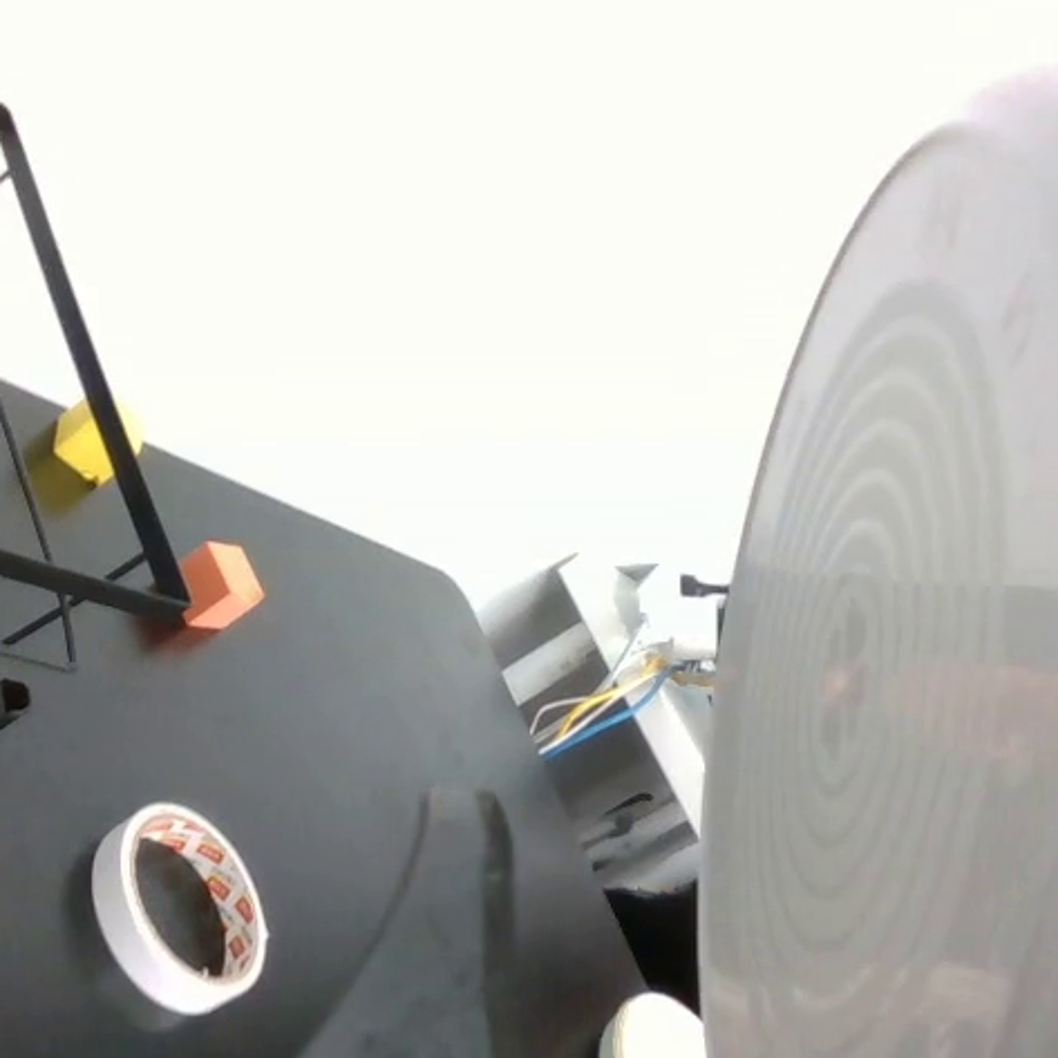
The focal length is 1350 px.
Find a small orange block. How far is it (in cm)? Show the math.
Position in the image: (220, 584)
Edges: (220, 541), (224, 626)
Size in the image = sqrt((224 - 220)^2 + (626 - 541)^2) = 85 px
Real size: about 5.1 cm
Depth = focal length * real size / size in the image = 1350 * 5.1 / 85 = 81.0 cm
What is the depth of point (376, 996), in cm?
8.0
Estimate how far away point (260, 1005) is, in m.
0.64
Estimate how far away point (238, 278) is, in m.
0.82
